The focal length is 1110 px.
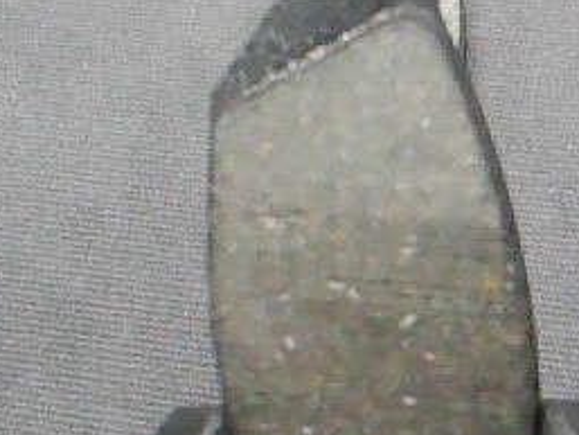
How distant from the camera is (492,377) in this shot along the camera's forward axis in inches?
4.48

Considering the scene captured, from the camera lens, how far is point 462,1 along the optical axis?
39.4 cm

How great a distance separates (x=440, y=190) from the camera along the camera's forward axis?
111 mm

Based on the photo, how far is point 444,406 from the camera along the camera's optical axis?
0.376 ft

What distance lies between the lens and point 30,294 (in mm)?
377

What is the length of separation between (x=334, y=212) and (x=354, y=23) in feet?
0.063

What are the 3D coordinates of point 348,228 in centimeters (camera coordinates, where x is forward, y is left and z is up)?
(11.3, -0.6, -0.1)

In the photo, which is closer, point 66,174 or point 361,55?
point 361,55

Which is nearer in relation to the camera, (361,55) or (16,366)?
(361,55)

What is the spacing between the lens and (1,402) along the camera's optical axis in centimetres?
36.2

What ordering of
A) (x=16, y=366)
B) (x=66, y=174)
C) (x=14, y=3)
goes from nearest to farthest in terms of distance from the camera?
(x=16, y=366) < (x=66, y=174) < (x=14, y=3)

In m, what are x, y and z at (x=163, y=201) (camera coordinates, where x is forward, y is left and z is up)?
(0.382, 0.042, 0.005)

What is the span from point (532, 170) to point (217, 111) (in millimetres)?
262

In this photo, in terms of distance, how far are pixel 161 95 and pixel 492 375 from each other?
0.301m

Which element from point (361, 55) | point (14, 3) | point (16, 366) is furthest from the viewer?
point (14, 3)

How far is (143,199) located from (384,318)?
10.90 inches

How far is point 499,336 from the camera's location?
0.372ft

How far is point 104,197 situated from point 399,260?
0.284 m

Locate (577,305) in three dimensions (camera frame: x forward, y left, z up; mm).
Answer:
(339, -89, -27)

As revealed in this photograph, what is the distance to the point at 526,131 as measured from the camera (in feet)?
1.210

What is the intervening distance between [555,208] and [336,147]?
256 mm

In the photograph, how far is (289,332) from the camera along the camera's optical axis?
0.115m
